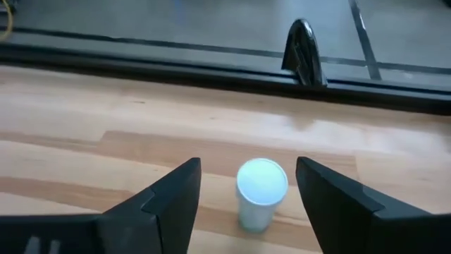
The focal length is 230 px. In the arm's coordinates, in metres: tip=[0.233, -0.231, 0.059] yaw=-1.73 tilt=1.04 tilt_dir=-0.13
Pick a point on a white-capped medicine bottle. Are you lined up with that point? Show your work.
White-capped medicine bottle: at (261, 194)
Where the gripper would land if lowered vertically: (251, 174)
Gap right in the picture ≈ 0.005 m
Gap up in the picture ≈ -0.010 m
Picture right, in the arm's axes = (cos(yaw), sin(yaw)) = (cos(-1.73), sin(-1.73)) = (-0.159, -0.987)
Picture up, in the arm's axes = (-sin(yaw), cos(yaw)) = (0.987, -0.159)
Move = gap right * picture right + gap up * picture up = 0.005 * (-0.159, -0.987) + (-0.010) * (0.987, -0.159) = (-0.011, -0.003) m
Goal = tip + move = (0.233, -0.231) + (-0.011, -0.003) = (0.222, -0.234) m
Distance to move = sqrt((-0.011)^2 + (-0.003)^2) = 0.011 m
Lined up (within 0.02 m)? 0.011 < 0.02, so yes
